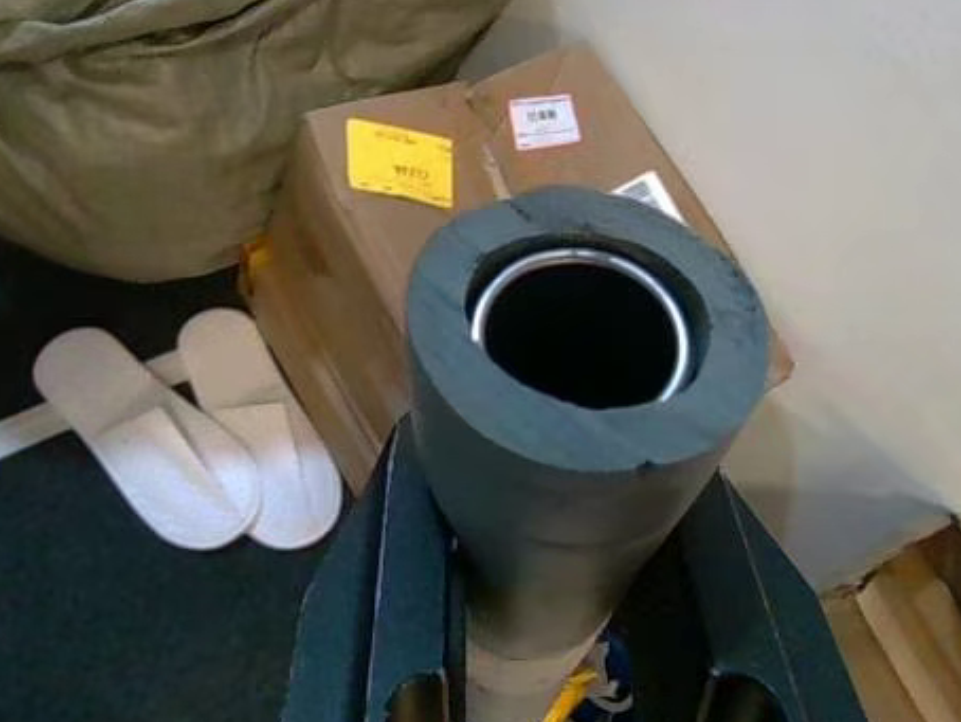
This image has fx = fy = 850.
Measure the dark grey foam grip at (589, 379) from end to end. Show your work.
Real span ≈ 3.4 cm
Opposite edges: (534, 194), (643, 559)
Span in pixels = √((643 - 534)² + (559 - 194)²) = 381 px
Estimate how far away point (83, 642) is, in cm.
76.5
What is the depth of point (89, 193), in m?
0.73
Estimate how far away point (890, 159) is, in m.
0.61
